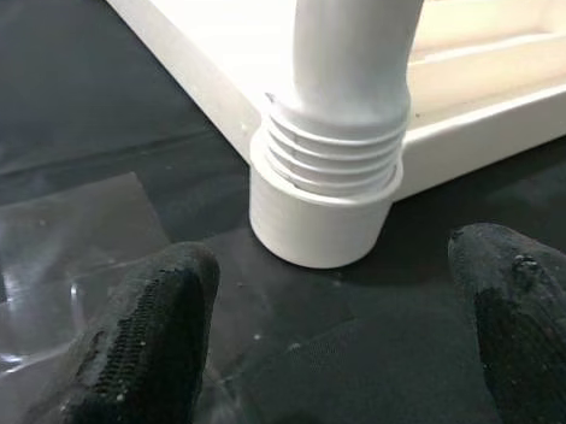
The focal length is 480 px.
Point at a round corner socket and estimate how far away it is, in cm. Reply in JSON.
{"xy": [317, 231], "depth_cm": 16.8}
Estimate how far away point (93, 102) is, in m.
0.253
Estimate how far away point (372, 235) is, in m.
0.182
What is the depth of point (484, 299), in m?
0.081
